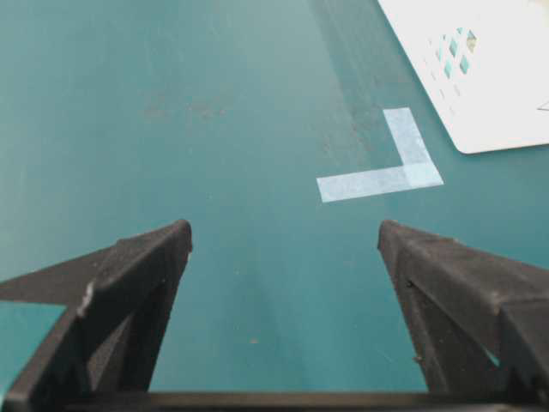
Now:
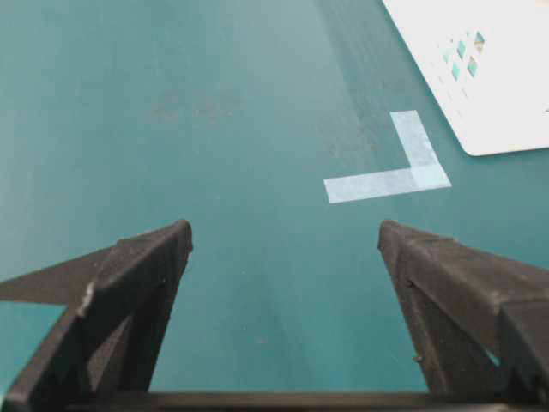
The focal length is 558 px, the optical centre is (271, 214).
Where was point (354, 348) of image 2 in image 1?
[349, 348]
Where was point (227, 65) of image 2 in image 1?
[220, 63]
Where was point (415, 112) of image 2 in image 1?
[408, 109]
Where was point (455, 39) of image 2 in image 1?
[447, 36]
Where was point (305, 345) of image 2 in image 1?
[300, 345]
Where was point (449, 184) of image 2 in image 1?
[442, 183]
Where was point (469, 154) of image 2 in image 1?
[462, 151]
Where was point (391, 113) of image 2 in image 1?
[384, 111]
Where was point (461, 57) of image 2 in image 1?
[454, 55]
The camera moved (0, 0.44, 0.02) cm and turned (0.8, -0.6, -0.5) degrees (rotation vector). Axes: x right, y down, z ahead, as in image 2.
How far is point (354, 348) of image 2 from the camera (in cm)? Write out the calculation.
Same point in image 1: (349, 348)
Lens distortion: small
Corrected for the turn = (349, 348) rotated by (-0.8, 0.6, 0.5) degrees = (354, 357)
Shift in y = 357 - 348 = 9 px, too small to triangulate
Depth ≈ 25.8 cm
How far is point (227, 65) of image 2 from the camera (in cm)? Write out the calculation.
Same point in image 1: (220, 63)
Lens distortion: small
Corrected for the turn = (220, 63) rotated by (-0.8, 0.6, 0.5) degrees = (227, 71)
Shift in y = 71 - 65 = 6 px, too small to triangulate
Depth ≈ 38.3 cm
